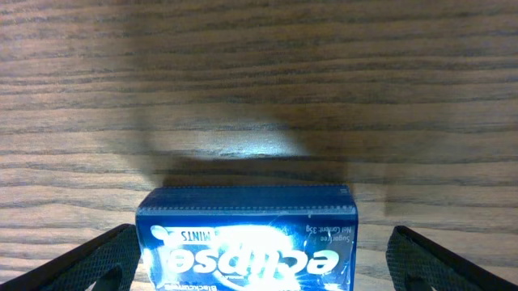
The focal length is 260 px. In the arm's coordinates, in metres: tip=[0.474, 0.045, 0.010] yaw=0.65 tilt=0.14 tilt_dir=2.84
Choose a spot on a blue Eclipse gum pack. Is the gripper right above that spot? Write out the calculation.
Blue Eclipse gum pack: at (263, 238)
Going straight down, the gripper lands at: (258, 238)
Offset right in the image ≈ 0.002 m
Offset up in the image ≈ 0.003 m
Image right, in the arm's axes = (cos(yaw), sin(yaw)) = (cos(0.65), sin(0.65)) = (0.796, 0.605)
Image up, in the arm's axes = (-sin(yaw), cos(yaw)) = (-0.605, 0.796)
Move = offset right × image right + offset up × image up = 0.002 × (0.796, 0.605) + 0.003 × (-0.605, 0.796) = (0.000, 0.004) m
Goal = tip + move = (0.474, 0.045) + (0.000, 0.004) = (0.474, 0.049) m
Length of the move = √(0.000² + 0.004²) = 0.004 m
Lined up (within 0.02 m)? 0.004 < 0.02, so yes
